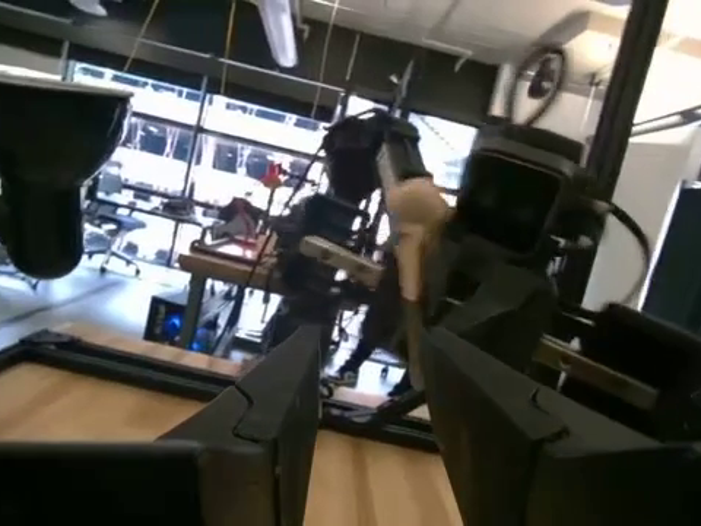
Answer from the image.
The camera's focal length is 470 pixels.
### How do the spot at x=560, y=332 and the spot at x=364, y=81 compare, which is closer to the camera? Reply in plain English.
Between the spot at x=560, y=332 and the spot at x=364, y=81, the one more in the foreground is the spot at x=560, y=332.

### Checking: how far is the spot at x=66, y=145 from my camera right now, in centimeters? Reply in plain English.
The range from the camera to the spot at x=66, y=145 is 32 cm.

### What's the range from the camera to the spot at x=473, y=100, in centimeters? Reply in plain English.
The depth of the spot at x=473, y=100 is 411 cm.

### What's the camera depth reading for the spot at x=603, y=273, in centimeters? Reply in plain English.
The spot at x=603, y=273 has a depth from the camera of 362 cm.

